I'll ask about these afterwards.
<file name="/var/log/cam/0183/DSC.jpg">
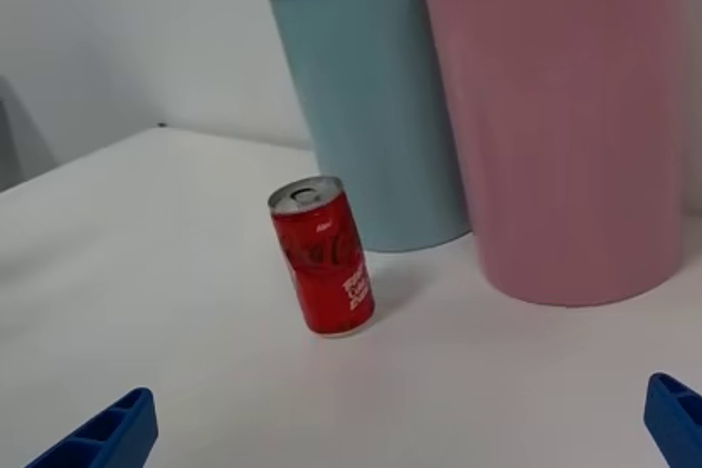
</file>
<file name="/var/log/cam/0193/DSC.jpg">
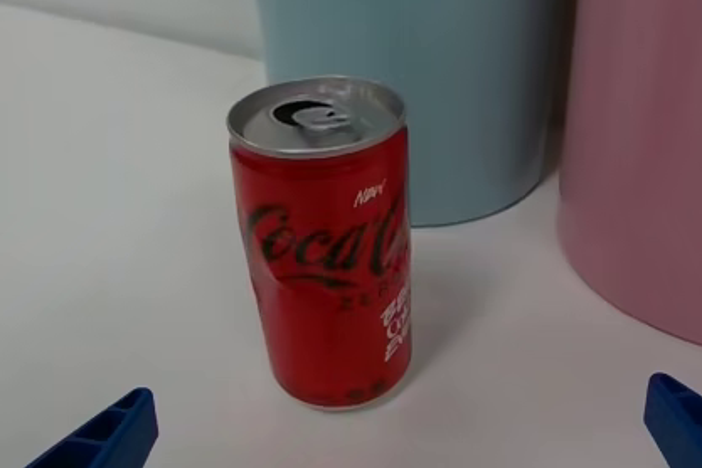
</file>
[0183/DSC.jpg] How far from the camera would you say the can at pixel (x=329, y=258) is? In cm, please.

Estimated at 43.6 cm.

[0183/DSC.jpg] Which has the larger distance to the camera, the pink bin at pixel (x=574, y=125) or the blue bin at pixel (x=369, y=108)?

The blue bin, by depth.

